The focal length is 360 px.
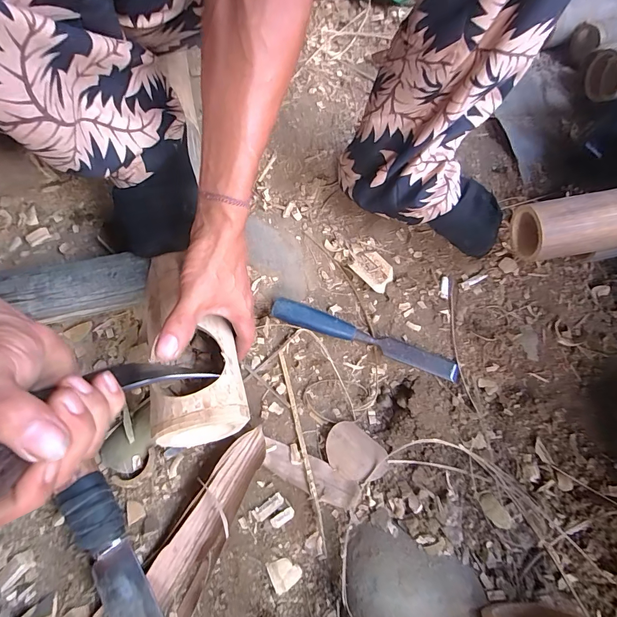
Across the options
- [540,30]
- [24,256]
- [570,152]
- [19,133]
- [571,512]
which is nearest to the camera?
[19,133]

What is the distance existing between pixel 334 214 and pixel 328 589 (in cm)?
43.1

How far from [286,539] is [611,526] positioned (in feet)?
1.00

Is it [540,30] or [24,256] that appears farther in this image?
[24,256]

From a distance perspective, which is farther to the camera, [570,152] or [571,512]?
[570,152]

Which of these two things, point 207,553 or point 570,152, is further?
point 570,152

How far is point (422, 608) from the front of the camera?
0.29 m

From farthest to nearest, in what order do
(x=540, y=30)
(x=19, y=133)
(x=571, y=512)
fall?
(x=571, y=512)
(x=540, y=30)
(x=19, y=133)

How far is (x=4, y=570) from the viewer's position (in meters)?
0.31

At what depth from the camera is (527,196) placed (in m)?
0.50

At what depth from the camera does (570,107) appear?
592mm

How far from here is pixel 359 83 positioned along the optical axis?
0.64 meters

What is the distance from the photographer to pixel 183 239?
1.192 ft

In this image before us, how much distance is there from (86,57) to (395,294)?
14.48 inches

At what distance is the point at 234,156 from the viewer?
278mm

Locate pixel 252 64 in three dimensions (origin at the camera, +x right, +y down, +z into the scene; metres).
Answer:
(-0.040, -0.174, 0.255)

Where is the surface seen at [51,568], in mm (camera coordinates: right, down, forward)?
(-225, 227, 313)

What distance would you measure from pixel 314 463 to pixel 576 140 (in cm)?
61.4

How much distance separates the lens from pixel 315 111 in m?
0.61

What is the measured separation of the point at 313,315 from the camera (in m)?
0.41

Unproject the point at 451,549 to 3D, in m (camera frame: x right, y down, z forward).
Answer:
(0.128, 0.216, 0.320)

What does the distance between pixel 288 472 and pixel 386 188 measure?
1.119ft

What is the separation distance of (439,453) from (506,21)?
0.41 m
